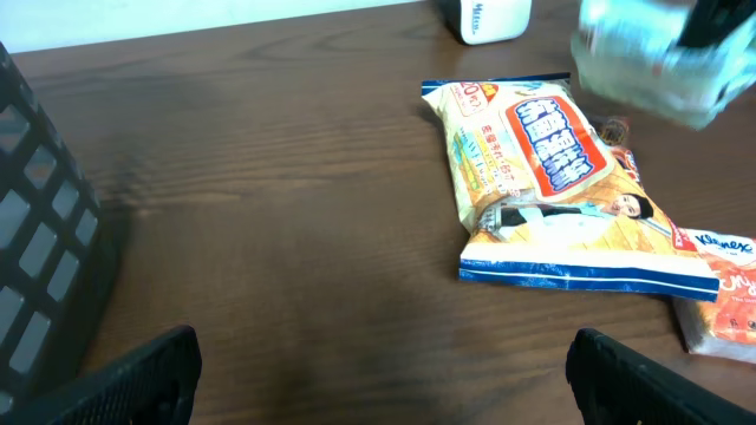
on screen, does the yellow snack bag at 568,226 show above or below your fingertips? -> above
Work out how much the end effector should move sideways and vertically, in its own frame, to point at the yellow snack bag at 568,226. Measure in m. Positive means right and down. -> [0.103, 0.026]
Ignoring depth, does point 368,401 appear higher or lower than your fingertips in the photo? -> lower
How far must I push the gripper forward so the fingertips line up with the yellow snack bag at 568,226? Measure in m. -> 0.114
